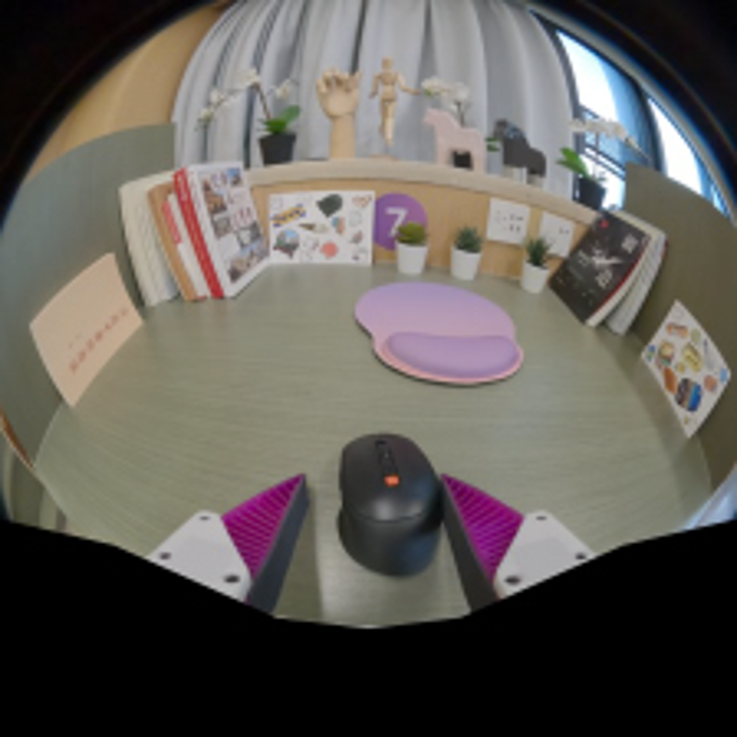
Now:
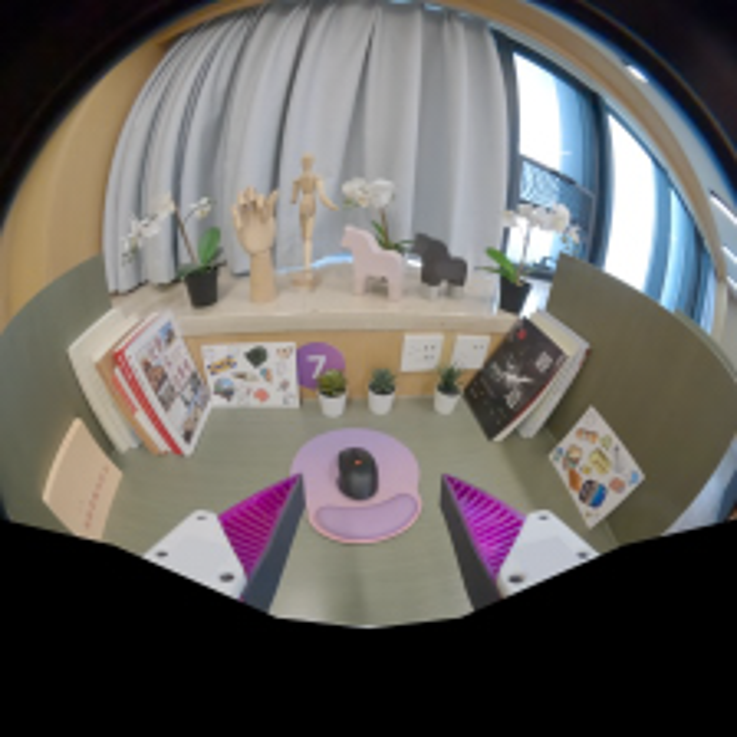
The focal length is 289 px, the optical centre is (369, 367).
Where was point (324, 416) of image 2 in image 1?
[399, 273]
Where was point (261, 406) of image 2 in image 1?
[327, 262]
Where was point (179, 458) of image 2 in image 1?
[218, 304]
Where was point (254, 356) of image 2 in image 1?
[327, 205]
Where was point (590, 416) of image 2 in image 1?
[677, 310]
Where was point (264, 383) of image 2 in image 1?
[335, 235]
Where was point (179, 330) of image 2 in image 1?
[247, 180]
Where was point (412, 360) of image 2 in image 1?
[498, 228]
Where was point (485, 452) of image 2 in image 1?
[581, 334]
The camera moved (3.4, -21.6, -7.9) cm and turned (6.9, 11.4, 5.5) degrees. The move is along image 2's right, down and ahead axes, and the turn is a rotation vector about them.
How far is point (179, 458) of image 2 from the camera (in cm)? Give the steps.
Same point in image 1: (218, 304)
Lens distortion: too large to triangulate
Depth ≈ 45.9 cm
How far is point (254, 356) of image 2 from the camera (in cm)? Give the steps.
Same point in image 1: (327, 205)
Lens distortion: too large to triangulate
Depth ≈ 57.0 cm
